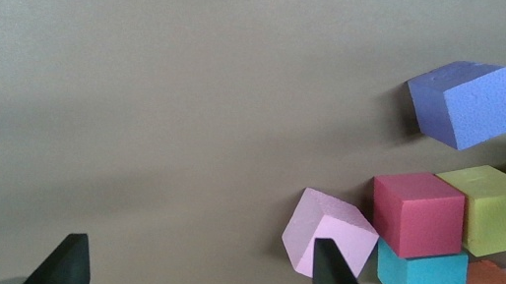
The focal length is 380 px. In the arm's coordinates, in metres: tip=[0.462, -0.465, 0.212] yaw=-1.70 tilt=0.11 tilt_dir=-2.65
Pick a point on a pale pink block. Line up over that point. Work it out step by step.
Pale pink block: pixel (322, 215)
Going straight down, the gripper lands at: (200, 135)
Gap right in the picture ≈ 0.108 m
Gap up in the picture ≈ -0.065 m
Picture right, in the arm's axes = (cos(yaw), sin(yaw)) = (cos(-1.70), sin(-1.70)) = (-0.129, -0.992)
Picture up, in the arm's axes = (-sin(yaw), cos(yaw)) = (0.992, -0.129)
Move = gap right * picture right + gap up * picture up = 0.108 * (-0.129, -0.992) + (-0.065) * (0.992, -0.129) = (-0.078, -0.099) m
Goal = tip + move = (0.462, -0.465) + (-0.078, -0.099) = (0.384, -0.564) m
Distance to move = sqrt((-0.078)^2 + (-0.099)^2) = 0.126 m
Already lined up (within 0.02 m)? 0.126 >= 0.02, so no
